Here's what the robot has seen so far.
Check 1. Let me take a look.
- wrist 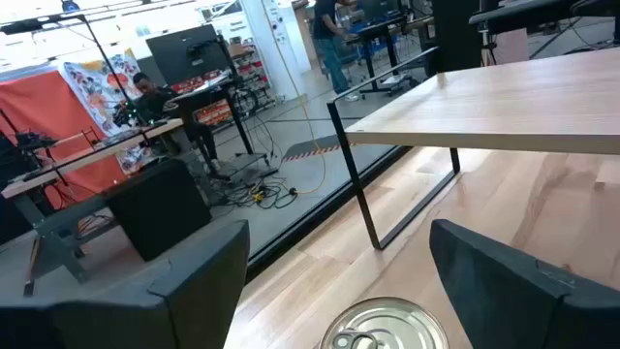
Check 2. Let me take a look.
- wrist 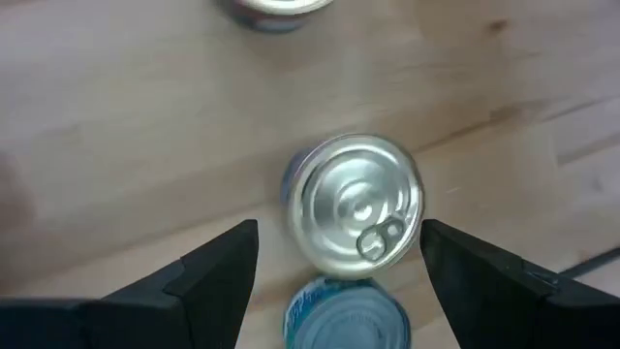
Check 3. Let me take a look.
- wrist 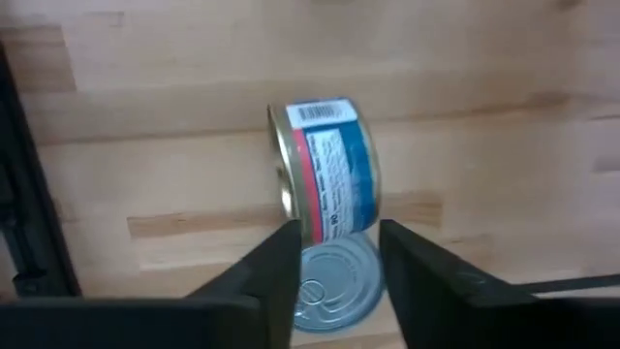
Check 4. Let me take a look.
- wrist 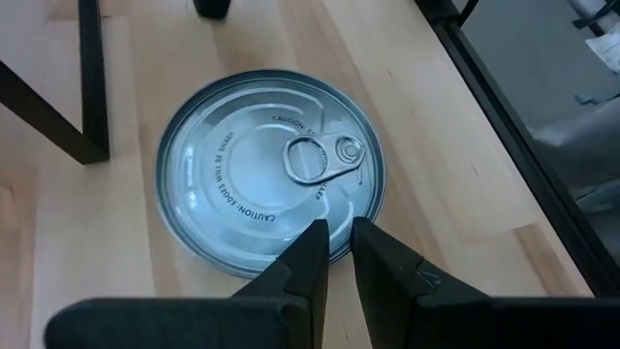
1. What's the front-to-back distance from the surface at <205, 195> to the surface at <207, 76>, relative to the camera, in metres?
0.05 m
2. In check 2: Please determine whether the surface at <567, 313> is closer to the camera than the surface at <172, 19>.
Yes
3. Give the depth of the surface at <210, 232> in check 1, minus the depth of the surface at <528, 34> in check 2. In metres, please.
2.18 m
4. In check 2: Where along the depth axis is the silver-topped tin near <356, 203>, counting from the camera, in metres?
0.18 m
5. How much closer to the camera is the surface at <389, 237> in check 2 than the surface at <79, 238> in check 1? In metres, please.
2.14 m
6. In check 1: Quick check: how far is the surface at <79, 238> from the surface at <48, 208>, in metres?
0.31 m
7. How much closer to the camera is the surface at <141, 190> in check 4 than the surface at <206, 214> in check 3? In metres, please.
0.09 m
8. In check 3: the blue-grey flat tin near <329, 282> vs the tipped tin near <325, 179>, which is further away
The blue-grey flat tin
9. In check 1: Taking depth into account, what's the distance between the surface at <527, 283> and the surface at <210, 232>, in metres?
2.54 m
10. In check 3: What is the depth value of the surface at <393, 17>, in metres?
0.20 m
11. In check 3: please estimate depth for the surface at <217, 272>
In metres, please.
0.24 m
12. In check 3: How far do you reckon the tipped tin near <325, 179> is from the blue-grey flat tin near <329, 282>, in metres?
0.11 m
